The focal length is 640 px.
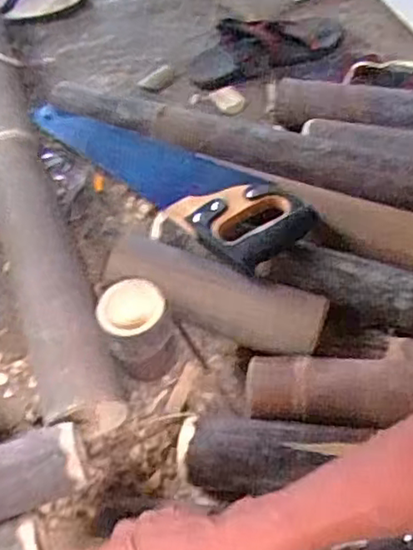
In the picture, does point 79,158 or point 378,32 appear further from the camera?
point 378,32

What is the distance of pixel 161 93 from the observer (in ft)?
3.431

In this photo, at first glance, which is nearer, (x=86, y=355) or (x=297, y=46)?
(x=86, y=355)

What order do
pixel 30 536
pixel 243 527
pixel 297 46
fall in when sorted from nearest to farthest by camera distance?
pixel 243 527 < pixel 30 536 < pixel 297 46

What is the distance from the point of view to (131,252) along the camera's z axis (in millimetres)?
717

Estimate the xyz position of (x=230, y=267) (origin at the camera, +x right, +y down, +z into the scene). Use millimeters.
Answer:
(26, -9, 695)

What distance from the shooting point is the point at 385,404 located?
0.575 metres

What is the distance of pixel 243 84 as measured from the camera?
0.970 meters

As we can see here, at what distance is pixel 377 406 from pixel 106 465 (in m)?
0.272

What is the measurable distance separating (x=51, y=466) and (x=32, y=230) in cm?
29.7

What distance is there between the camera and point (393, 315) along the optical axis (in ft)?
2.215

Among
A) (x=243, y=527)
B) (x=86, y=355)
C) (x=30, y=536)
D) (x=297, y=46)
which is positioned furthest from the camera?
(x=297, y=46)

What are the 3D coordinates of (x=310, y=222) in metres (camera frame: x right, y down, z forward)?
(0.117, -0.059, 0.709)

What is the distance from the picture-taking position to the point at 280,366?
627 mm

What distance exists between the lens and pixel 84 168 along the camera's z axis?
34.32 inches

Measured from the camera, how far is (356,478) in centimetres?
39.8

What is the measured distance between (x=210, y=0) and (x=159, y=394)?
2.576 feet

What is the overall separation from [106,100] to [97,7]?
0.359 m

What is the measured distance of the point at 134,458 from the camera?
2.101 ft

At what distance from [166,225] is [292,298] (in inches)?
6.87

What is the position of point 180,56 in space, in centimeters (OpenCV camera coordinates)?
(-4.2, -35.4, 101.2)

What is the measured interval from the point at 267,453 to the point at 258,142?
1.324 ft
